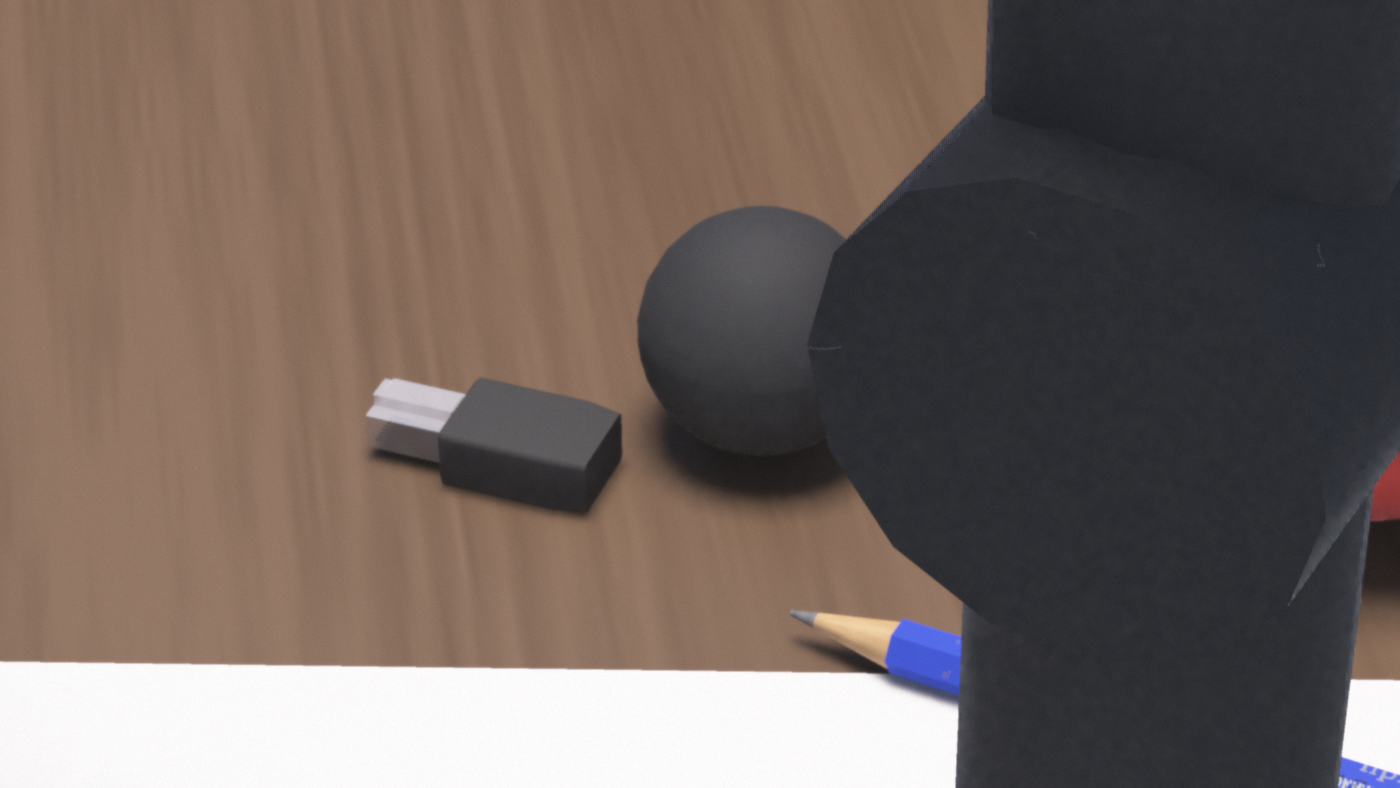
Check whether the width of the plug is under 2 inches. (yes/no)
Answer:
yes
